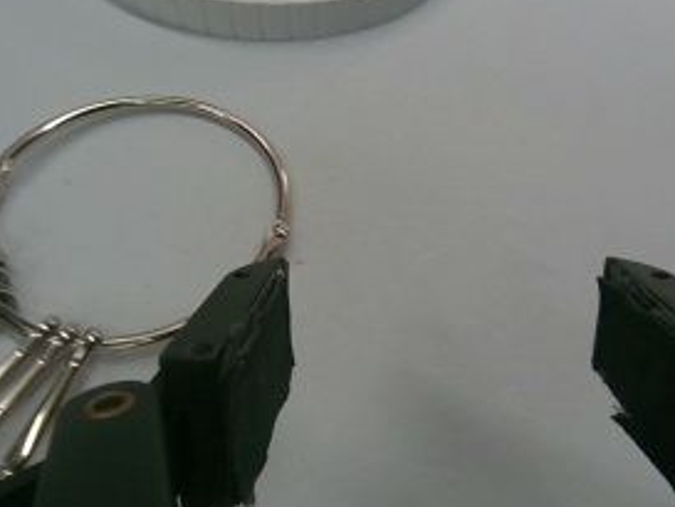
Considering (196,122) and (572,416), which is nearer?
(572,416)

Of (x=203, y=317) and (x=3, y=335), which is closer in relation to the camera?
(x=203, y=317)

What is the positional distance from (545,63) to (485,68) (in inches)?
1.01

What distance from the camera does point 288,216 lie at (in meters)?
0.17

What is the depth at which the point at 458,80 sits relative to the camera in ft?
0.66

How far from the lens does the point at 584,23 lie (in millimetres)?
221

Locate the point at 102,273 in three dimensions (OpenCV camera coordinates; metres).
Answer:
(-0.064, 0.006, 0.156)

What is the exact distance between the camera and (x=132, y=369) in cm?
14.1

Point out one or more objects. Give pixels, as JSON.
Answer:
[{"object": "ring", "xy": [144, 102]}]

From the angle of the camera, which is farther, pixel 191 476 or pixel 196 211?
pixel 196 211

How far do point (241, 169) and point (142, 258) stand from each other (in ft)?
0.14

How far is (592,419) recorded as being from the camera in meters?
0.14

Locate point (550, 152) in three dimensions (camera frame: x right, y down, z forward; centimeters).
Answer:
(7.5, -3.6, 18.3)

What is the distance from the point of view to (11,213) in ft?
0.54

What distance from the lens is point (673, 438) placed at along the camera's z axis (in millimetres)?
71

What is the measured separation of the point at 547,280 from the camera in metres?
0.16

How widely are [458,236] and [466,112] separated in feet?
0.18

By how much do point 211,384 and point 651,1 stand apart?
0.864ft
